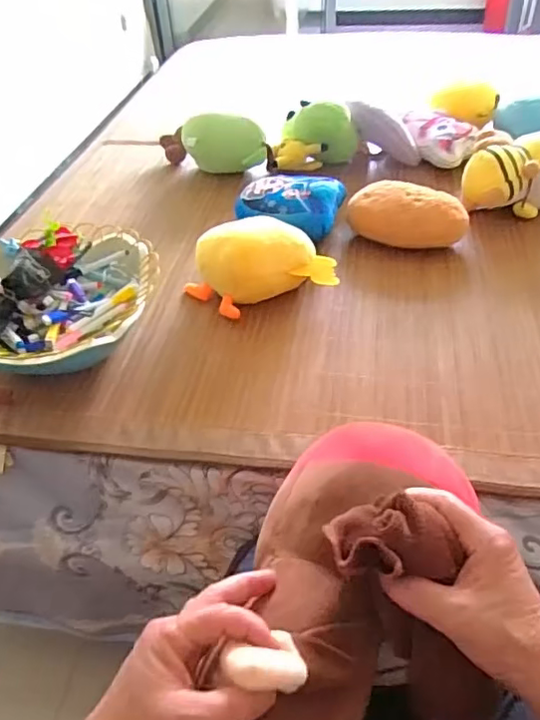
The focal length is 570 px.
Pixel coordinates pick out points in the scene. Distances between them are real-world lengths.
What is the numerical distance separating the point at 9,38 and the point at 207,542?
2.100 meters

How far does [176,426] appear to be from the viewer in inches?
27.60

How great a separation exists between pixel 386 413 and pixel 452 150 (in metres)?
0.698

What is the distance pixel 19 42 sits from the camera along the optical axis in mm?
2077

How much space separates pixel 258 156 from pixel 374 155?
274 millimetres

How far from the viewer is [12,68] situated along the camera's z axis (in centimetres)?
204.2

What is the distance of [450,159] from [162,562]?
932 millimetres

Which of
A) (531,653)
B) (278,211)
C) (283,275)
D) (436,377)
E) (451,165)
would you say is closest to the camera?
(531,653)

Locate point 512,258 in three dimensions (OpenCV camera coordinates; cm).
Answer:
(40.4, -16.8, 94.8)

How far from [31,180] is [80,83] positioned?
0.604 m

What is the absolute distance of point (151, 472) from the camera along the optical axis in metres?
0.692

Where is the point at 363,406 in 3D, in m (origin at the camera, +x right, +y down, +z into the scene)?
(0.117, 0.058, 0.717)

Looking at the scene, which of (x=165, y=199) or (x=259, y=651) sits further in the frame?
(x=165, y=199)

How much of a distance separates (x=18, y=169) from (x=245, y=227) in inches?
61.45

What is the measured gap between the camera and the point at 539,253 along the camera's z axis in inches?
37.64

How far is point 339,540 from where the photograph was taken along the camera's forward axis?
1.202 ft

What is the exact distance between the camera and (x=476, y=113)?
1.255 meters

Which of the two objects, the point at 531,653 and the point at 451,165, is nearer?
the point at 531,653

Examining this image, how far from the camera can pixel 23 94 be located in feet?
6.878

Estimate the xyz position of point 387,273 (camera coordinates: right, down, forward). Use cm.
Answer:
(18.9, -13.9, 92.2)

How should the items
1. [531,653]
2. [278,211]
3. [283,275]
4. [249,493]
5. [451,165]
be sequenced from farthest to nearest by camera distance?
[451,165] > [278,211] > [283,275] > [249,493] > [531,653]

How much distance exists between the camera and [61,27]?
2294 mm

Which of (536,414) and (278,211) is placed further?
(278,211)
